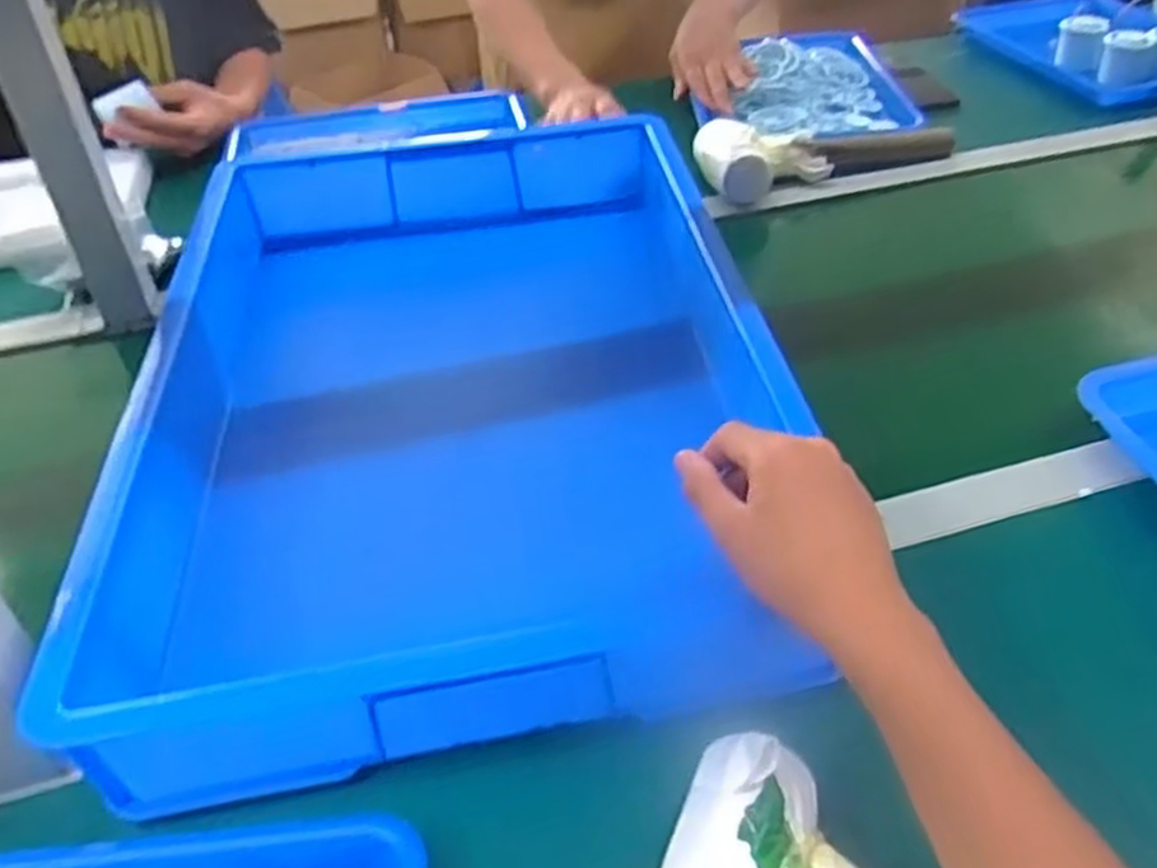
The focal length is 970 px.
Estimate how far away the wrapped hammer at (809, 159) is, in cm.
103.2
